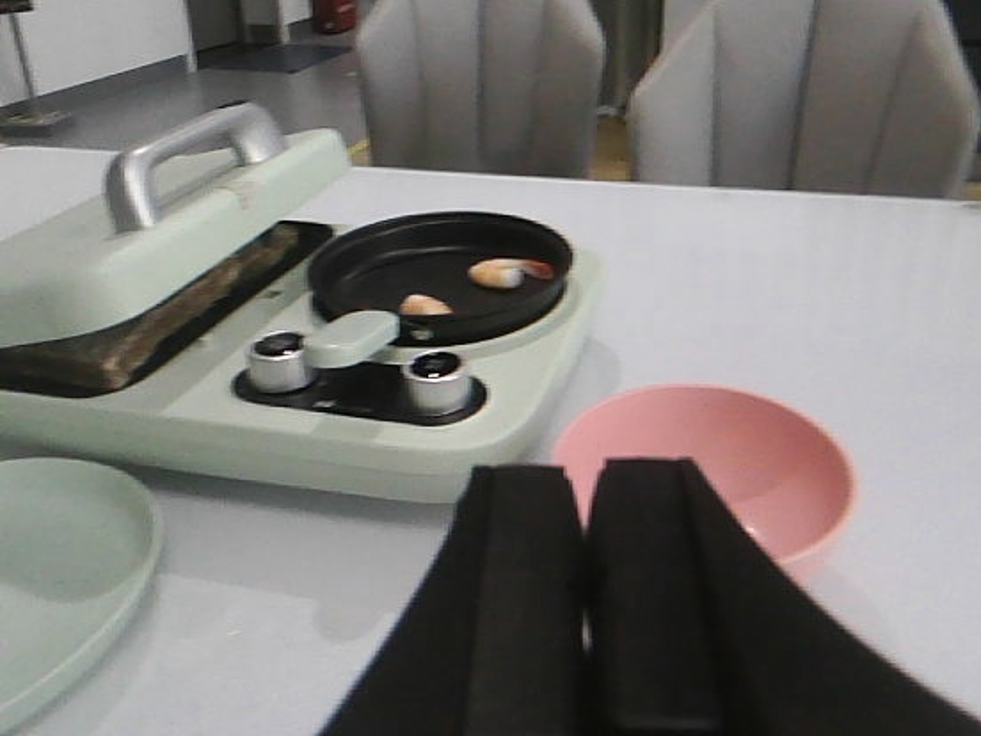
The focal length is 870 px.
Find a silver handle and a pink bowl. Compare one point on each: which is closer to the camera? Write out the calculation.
Silver handle: at (246, 127), depth ≈ 52.7 cm
Pink bowl: at (775, 468), depth ≈ 42.3 cm
Compare the depths: 42.3 < 52.7
Closer to the camera: pink bowl
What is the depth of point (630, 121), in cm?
127.8
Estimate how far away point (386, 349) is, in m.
0.477
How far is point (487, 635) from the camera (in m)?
0.079
